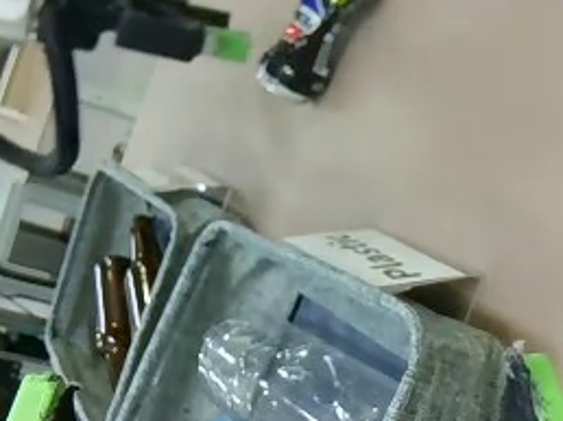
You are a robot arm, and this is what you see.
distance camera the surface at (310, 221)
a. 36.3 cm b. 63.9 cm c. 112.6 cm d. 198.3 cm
b

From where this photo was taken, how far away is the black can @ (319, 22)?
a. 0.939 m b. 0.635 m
b

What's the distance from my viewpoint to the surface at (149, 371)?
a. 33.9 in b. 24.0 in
b

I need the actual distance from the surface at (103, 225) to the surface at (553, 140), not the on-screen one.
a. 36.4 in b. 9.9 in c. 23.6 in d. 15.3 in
c

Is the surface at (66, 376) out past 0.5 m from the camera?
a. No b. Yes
b

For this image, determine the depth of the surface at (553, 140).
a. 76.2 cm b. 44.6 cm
b

